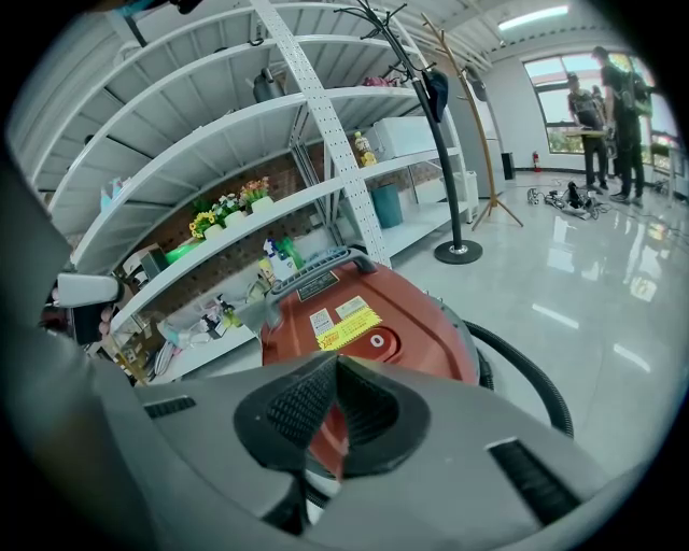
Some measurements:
Which is more close to camera, the point at (282, 356) or the point at (433, 327)? Tell me briefly. The closer one is the point at (433, 327).
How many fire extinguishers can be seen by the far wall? There is one fire extinguisher by the far wall.
Now find how far the point at (282, 356) is from the spot located at (377, 342). Answer in metres. Round it. Tell me briefly. 0.09 meters
distance from the point at (343, 244) to the point at (312, 319) (metres)? Round it. Tell me briefly. Looks like 1.23 meters.
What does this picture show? A gripper is in front of a red machine with a black hose, beside white metal shelves holding potted flowers and bottles, in a bright room with coat stands and people standing near the windows.
Which would the camera see as farther away: the point at (312, 319) or the spot located at (377, 342)? Tell me briefly. The point at (312, 319) sits farther back.
